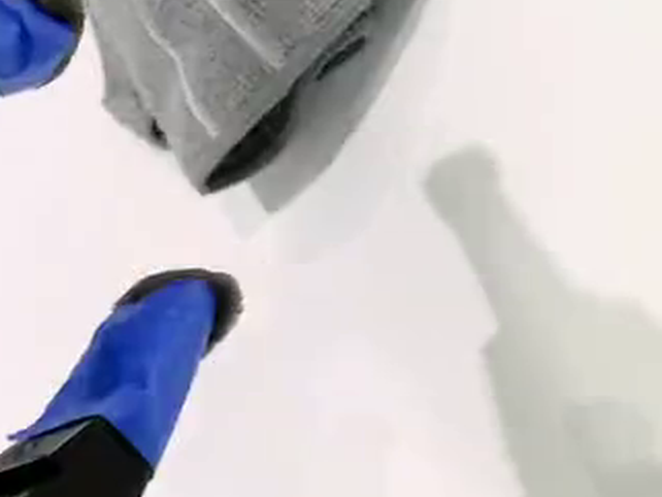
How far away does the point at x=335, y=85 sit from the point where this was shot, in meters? About 0.206 m from the camera.
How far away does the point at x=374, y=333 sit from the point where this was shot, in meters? About 0.206 m from the camera.
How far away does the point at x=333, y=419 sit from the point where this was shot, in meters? About 0.216 m from the camera.
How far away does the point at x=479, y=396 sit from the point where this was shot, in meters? About 0.191 m from the camera.
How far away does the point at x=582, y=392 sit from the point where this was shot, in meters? About 0.177 m from the camera.
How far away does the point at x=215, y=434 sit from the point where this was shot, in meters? About 0.242 m from the camera.
